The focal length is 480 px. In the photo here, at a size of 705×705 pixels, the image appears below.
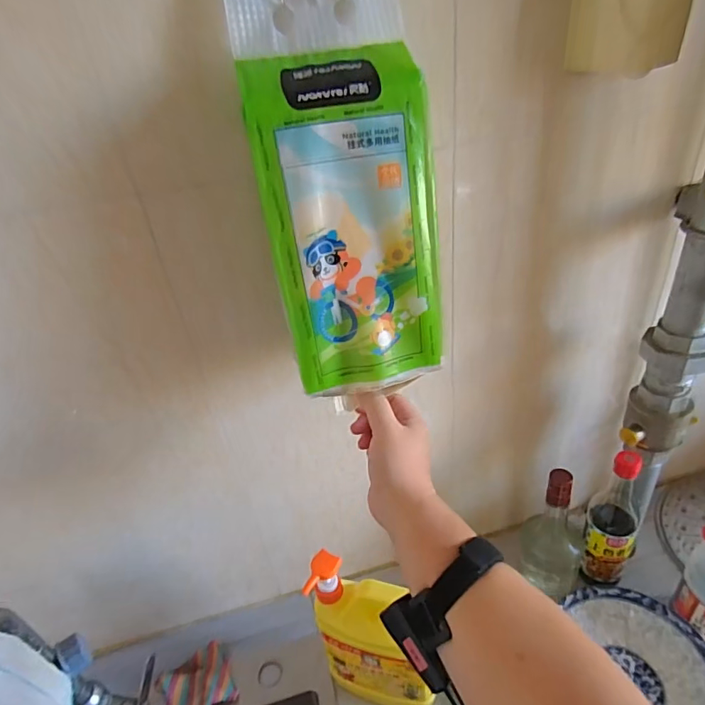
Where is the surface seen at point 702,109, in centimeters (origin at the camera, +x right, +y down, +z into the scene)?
(37.8, -26.1, 51.5)

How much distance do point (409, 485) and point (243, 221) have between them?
0.300 meters

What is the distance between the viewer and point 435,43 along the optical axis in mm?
432

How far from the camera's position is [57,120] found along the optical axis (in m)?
0.400

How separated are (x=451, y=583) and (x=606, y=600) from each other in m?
0.478

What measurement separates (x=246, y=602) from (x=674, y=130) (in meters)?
0.872

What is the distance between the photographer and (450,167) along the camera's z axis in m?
0.491

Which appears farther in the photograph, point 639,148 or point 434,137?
point 639,148

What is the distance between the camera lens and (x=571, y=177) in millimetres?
526

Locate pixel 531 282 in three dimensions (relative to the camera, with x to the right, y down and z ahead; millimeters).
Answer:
(220, -85, 584)

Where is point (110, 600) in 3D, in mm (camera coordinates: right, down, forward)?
(-335, 345, 664)

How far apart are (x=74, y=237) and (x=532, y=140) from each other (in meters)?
0.455

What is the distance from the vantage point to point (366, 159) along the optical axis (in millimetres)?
381

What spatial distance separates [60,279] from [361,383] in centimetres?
30.4

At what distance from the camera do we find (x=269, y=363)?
0.566m

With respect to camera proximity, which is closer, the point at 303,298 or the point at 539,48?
the point at 303,298

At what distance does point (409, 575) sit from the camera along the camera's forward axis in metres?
0.367

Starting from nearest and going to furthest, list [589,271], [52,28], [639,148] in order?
[52,28] < [639,148] < [589,271]

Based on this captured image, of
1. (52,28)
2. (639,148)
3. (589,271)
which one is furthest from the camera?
(589,271)

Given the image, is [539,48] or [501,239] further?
[501,239]

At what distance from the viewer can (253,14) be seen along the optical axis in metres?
0.378

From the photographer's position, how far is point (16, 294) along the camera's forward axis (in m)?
0.463

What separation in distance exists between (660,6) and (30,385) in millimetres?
704
